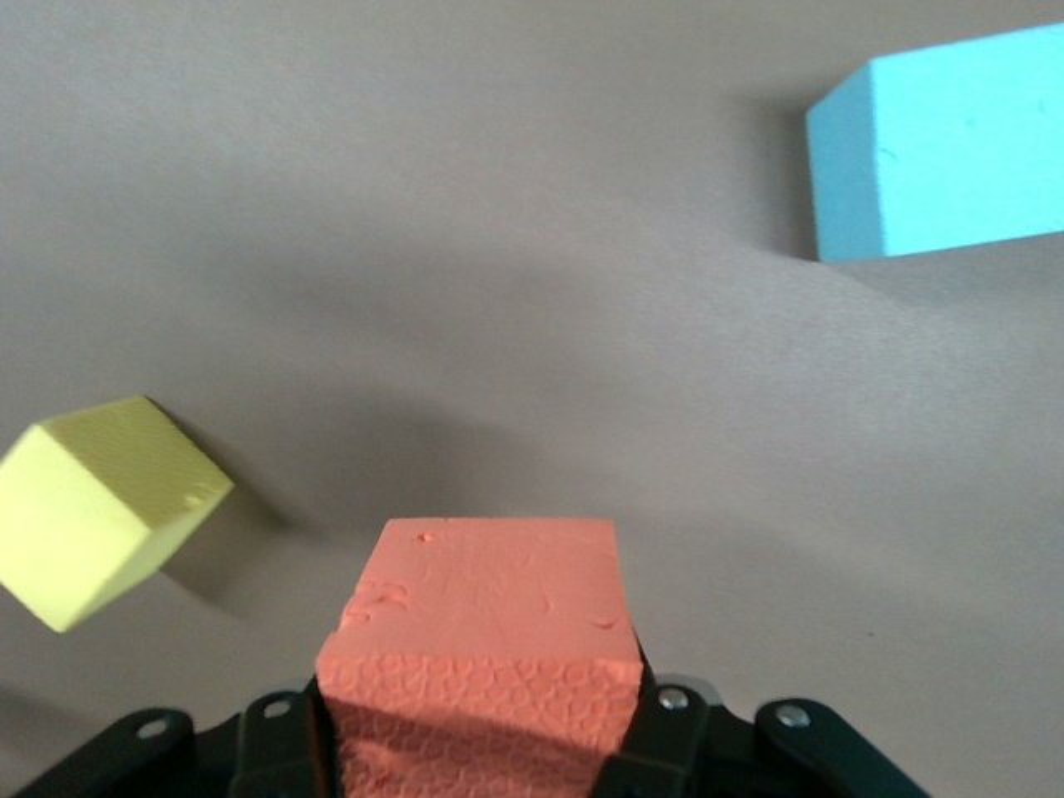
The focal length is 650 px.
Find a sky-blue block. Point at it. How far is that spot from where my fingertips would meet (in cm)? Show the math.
Where the fingertips would meet: pixel (493, 636), depth ~ 16.4 cm
Sky-blue block: pixel (936, 145), depth ~ 19.3 cm
Ahead = object depth - fingertip depth = 19.3 - 16.4 = 2.9 cm
Right of the fingertips ~ 13.2 cm
Down from the fingertips ~ -13.7 cm
Distance = sqrt(ahead**2 + right**2 + down**2) = sqrt(2.9**2 + 13.2**2 + (-13.7)**2) = 19.2 cm
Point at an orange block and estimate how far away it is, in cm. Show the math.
Location: (482, 665)
Opposite edges: (318, 658), (639, 658)
Apparent span = 639 - 318 = 321 px
Actual span ~ 5.8 cm
Distance = focal length * actual span / apparent span = 650 * 5.8 / 321 = 11.7 cm
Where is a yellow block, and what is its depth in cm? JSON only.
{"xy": [105, 486], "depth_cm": 23.8}
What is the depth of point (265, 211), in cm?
27.3
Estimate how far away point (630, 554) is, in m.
0.286
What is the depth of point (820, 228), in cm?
25.0
